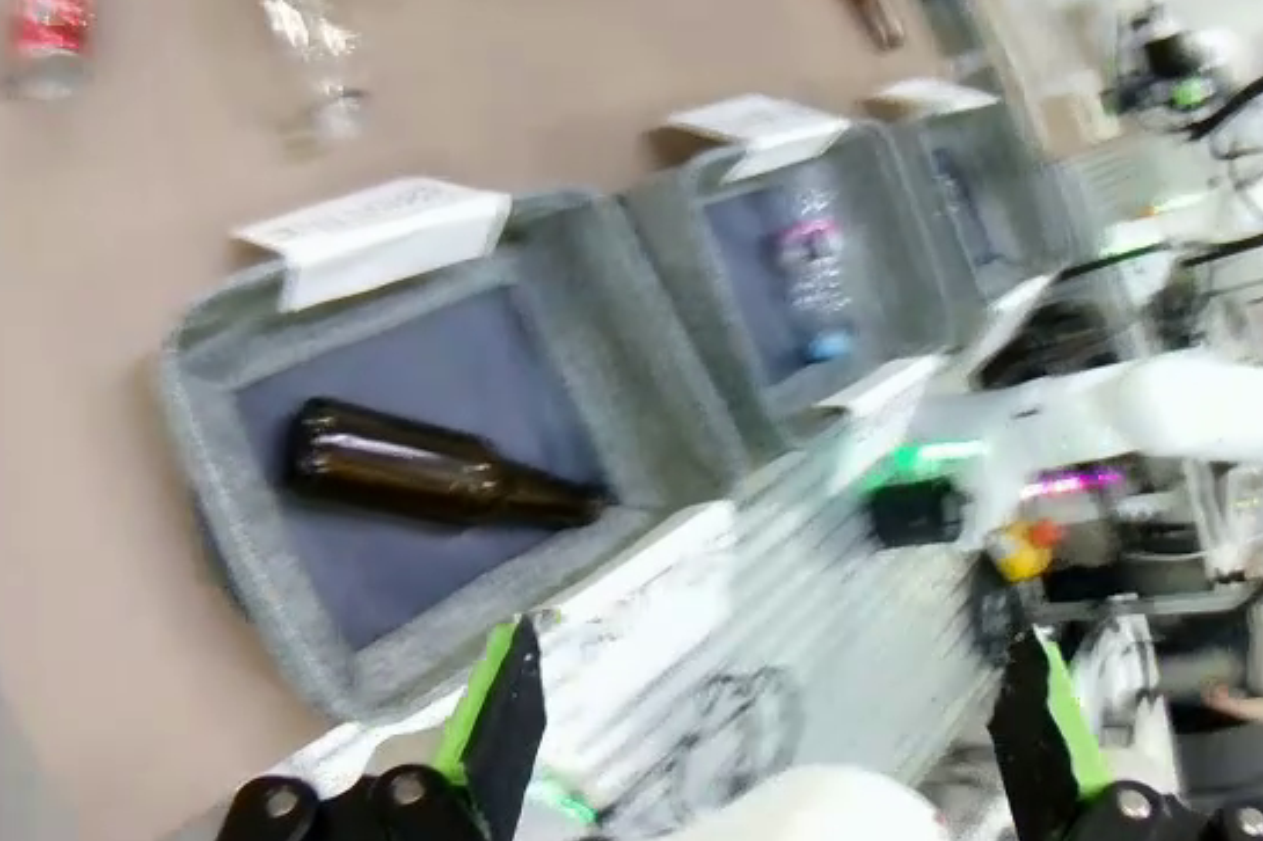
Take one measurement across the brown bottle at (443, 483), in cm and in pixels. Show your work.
Actual span ~ 5.4 cm
Edges: (436, 520), (455, 432)
Span in the image = sqrt((455 - 436)**2 + (520 - 432)**2) = 90 px
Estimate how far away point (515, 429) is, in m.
0.540
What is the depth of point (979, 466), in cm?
108.2
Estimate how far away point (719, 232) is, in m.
0.717
